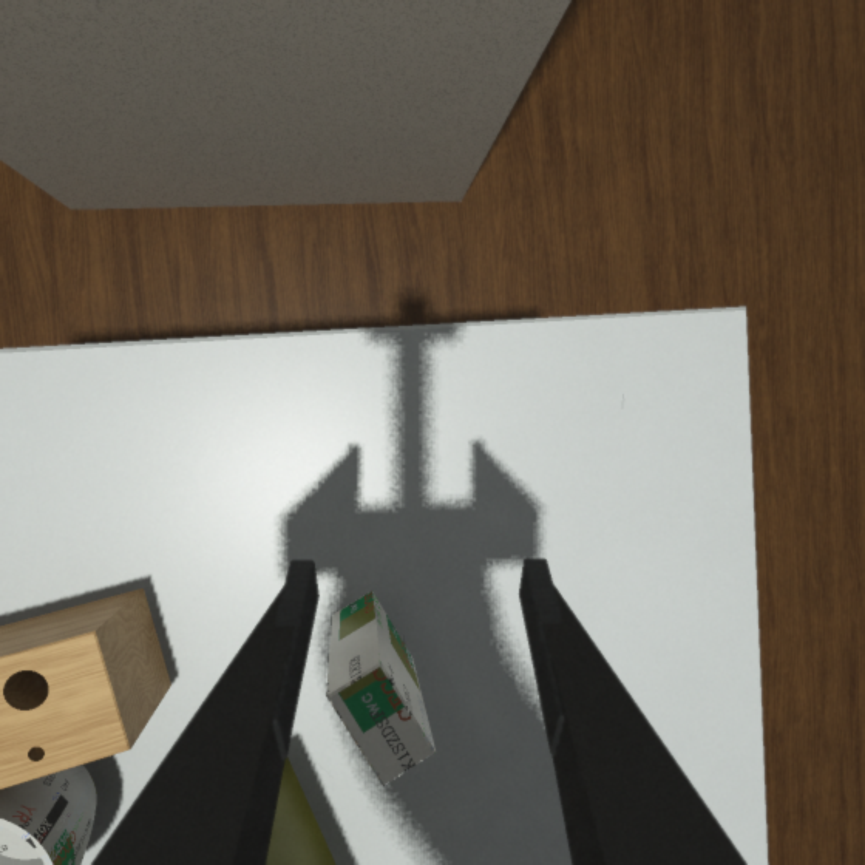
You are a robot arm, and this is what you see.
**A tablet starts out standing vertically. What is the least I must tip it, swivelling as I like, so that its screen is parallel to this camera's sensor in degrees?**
81 degrees

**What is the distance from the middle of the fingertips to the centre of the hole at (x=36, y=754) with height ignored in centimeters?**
14 centimeters

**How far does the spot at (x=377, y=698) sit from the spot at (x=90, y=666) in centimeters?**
10 centimeters

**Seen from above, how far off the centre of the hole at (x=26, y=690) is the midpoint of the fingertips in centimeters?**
13 centimeters

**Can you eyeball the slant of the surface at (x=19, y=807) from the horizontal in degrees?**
87 degrees

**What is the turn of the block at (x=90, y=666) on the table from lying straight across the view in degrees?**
13 degrees

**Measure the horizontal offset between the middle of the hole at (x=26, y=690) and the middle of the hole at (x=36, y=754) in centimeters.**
2 centimeters

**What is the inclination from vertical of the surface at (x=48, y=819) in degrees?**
4 degrees

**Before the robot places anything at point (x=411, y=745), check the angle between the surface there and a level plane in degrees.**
0 degrees

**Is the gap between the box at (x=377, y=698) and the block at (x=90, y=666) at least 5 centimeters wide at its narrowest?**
yes

